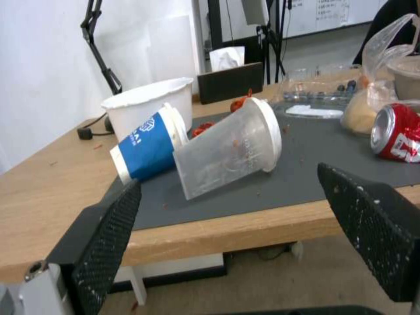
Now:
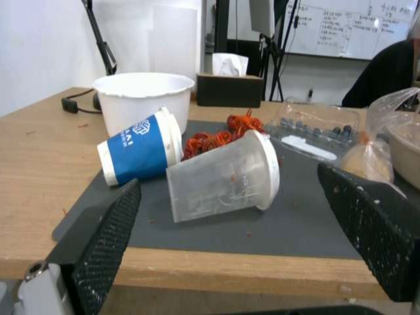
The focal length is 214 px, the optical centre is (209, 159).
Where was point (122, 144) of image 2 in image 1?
[132, 144]
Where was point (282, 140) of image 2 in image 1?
[286, 111]
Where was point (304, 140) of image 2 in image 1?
[308, 106]
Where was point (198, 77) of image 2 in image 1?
[198, 77]
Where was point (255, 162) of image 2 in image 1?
[255, 126]
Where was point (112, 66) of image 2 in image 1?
[118, 88]
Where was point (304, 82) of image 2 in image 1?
[309, 62]
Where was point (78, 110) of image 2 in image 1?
[93, 135]
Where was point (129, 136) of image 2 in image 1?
[137, 135]
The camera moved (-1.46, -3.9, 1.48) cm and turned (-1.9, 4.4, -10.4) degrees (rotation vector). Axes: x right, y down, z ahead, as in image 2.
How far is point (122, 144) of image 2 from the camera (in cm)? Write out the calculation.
Same point in image 1: (132, 144)
Lens distortion: small
Corrected for the turn = (132, 144) rotated by (1.9, -4.4, 10.4) degrees = (117, 121)
Parallax in y = 121 - 144 = -23 px
Pixels from centre = 121 - 159 = -38 px
Depth = (focal length * move down - pixels from centre * move ahead) / parallax = (214 * (-3.9) - (-38) * 1.48) / (-23) = (-834.6 - (-56.24)) / (-23) = -778.36 / (-23) = 33.8 cm
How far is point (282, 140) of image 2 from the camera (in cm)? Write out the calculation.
Same point in image 1: (286, 111)
Lens distortion: small, but non-square pixels can throw off triangulation
Estimated depth ≈ 53.0 cm
